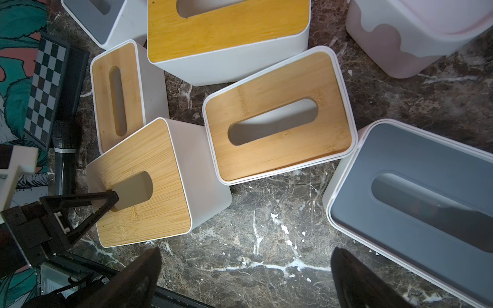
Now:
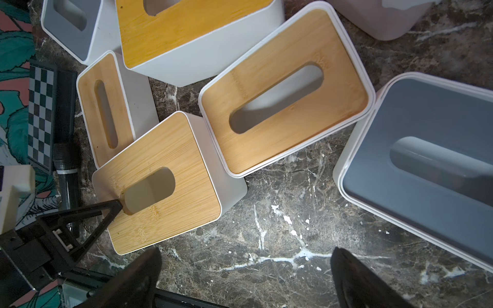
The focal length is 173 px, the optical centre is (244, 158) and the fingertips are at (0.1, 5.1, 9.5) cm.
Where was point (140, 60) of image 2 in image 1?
[165, 57]
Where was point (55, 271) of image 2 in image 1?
[50, 251]
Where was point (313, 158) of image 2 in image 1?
[316, 174]
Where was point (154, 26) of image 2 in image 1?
[184, 28]
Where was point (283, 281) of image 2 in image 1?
[273, 288]
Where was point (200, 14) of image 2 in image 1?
[232, 26]
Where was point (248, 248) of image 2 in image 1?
[242, 251]
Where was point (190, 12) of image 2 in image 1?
[222, 23]
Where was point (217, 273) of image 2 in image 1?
[208, 272]
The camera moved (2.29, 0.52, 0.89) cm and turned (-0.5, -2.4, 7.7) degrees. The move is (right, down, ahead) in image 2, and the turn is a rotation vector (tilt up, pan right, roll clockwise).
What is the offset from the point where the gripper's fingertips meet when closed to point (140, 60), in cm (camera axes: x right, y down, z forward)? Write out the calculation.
Match in image 1: (165, 57)
Lens distortion: small
Corrected for the turn = (165, 57) rotated by (0.5, 2.4, -7.7) degrees = (161, 68)
Disparity in x = 161 − 140 = 21 px
Pixels from centre = 161 − 244 = -83 px
Depth = (focal length × move right − pixels from centre × move ahead) ÷ disparity = (173 × 2.29 − (-83) × 0.89) ÷ 21 = (396.17 − (-73.87)) ÷ 21 = 470.04 ÷ 21 = 22.4 cm
Right of the camera ≈ -13.5 cm
Down from the camera ≈ -11.9 cm
Offset = (right, down, depth) − fingertips = (-13.5, -11.9, 22.4) − (0.1, 5.1, 9.5) = (-13.6, -17.0, 12.9) cm
Between the fingers? no
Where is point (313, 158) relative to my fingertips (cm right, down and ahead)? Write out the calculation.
Match in image 1: (316, 174)
Lens distortion: small
Corrected for the turn = (316, 174) rotated by (0.5, 2.4, -7.7) degrees = (326, 162)
Disparity in x = 326 − 313 = 13 px
Pixels from centre = 326 − 244 = 82 px
Depth = (focal length × move right − pixels from centre × move ahead) ÷ disparity = (173 × 2.29 − 82 × 0.89) ÷ 13 = (396.17 − 72.98) ÷ 13 = 323.19 ÷ 13 = 24.9 cm
Right of the camera = (x − centre x) × depth ÷ focal length = (313 − 244) × 24.9 ÷ 173 = 9.9 cm
Down from the camera = (y − centre y) × depth ÷ focal length = (158 − 158) × 24.9 ÷ 173 = 0.0 cm
Offset = (right, down, depth) − fingertips = (9.9, 0.0, 24.9) − (0.1, 5.1, 9.5) = (9.8, -5.1, 15.4) cm
Between the fingers? no
